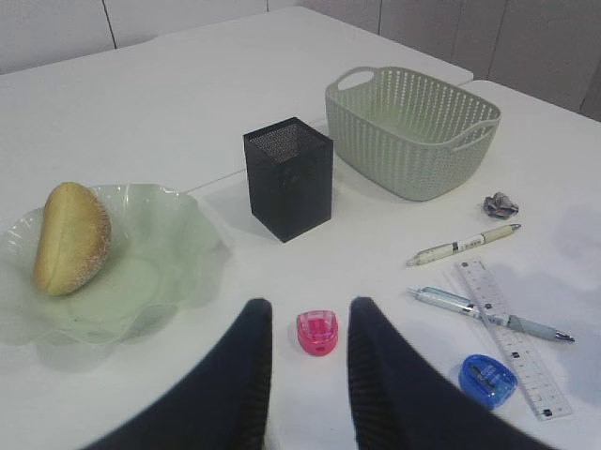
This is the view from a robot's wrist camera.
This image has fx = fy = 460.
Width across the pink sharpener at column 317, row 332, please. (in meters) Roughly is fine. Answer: Approx. 0.04 meters.
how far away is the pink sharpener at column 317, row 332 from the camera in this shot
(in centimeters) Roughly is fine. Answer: Approx. 41 centimeters.
